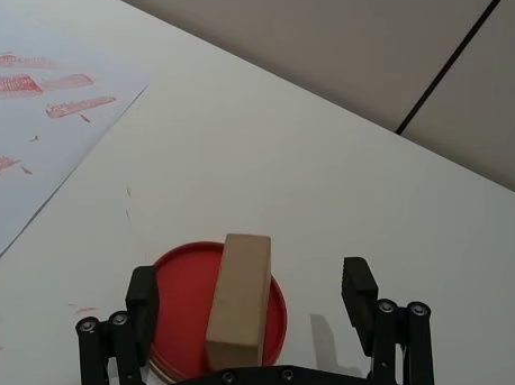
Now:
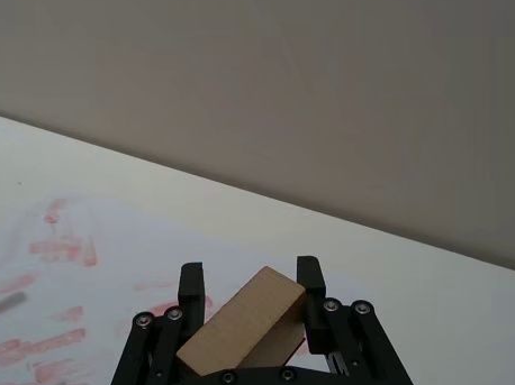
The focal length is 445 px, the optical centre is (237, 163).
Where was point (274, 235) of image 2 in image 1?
[64, 14]
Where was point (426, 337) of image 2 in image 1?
[199, 126]
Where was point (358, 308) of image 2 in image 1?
on the gripper
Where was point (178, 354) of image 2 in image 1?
on the gripper
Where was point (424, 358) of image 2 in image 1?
[191, 142]
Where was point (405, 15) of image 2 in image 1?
out of view
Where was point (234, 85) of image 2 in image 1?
out of view
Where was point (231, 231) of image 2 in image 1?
[10, 0]
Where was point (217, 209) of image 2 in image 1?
out of view
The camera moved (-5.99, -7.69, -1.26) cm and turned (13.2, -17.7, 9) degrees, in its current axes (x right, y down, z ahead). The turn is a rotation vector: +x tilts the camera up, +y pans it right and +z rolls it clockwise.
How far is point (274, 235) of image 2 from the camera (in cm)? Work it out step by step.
Match in image 1: (64, 14)
Lens distortion: small
Without the rotation = (64, 14) rotated by (-13.2, 17.7, -9) degrees = (202, 143)
Disparity in y = 143 - 235 = -92 px
Pixels from centre = 143 - 163 = -20 px
Depth = (focal length × move down - pixels from centre × move ahead) / disparity = (445 × (-7.69) - (-20) × (-1.26)) / (-92) = (-3422.05 - 25.2) / (-92) = -3447.25 / (-92) = 37.5 cm
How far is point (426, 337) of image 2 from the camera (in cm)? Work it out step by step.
Match in image 1: (199, 126)
Lens distortion: small
Without the rotation = (199, 126) rotated by (-13.2, 17.7, -9) degrees = (341, 225)
Disparity in y = 225 - 337 = -112 px
Pixels from centre = 225 - 163 = 62 px
Depth = (focal length × move down - pixels from centre × move ahead) / disparity = (445 × (-7.69) - 62 × (-1.26)) / (-112) = (-3422.05 - (-78.12)) / (-112) = -3343.93 / (-112) = 29.9 cm
